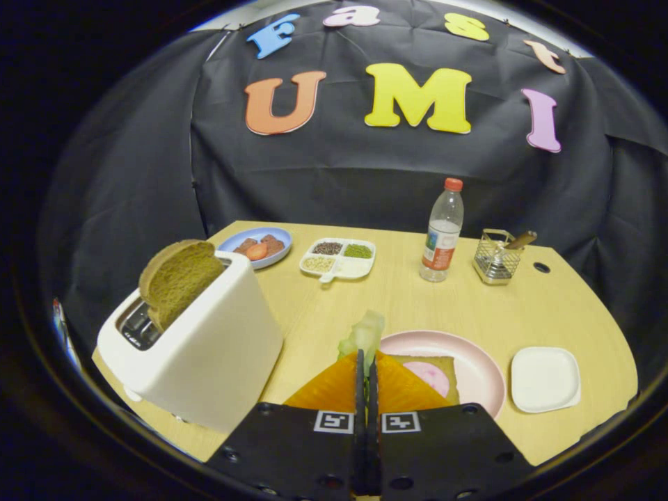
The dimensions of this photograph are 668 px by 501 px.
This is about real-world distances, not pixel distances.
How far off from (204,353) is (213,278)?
0.09 meters

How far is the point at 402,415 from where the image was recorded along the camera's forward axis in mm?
57

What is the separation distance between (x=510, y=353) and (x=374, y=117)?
2.641 feet

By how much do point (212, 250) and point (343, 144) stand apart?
2.074 feet

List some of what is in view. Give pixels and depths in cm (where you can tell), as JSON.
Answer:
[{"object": "brown bread slice", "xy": [177, 279]}, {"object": "white square tray", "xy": [543, 379]}, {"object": "pink plate", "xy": [481, 362], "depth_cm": 21.2}, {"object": "wooden table", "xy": [404, 291], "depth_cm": 40.4}, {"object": "pink round slice", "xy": [433, 378], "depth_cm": 20.3}, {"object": "wire basket", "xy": [497, 259]}]

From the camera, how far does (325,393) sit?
86mm

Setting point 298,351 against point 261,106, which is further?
point 261,106

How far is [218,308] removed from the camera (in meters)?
0.17

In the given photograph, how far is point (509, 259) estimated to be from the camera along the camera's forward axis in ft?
1.18

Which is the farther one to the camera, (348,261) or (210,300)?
(348,261)

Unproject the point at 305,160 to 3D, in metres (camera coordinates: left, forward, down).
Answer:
(0.109, 0.714, -0.353)

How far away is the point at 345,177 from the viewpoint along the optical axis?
725mm

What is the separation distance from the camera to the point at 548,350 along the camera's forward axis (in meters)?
0.19

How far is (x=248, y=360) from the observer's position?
20.3 centimetres

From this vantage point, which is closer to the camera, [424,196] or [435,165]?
[435,165]

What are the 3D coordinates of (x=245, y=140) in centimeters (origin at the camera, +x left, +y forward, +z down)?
(34.6, 68.4, -45.5)

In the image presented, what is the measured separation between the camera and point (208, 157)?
0.70m

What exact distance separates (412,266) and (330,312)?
0.23m
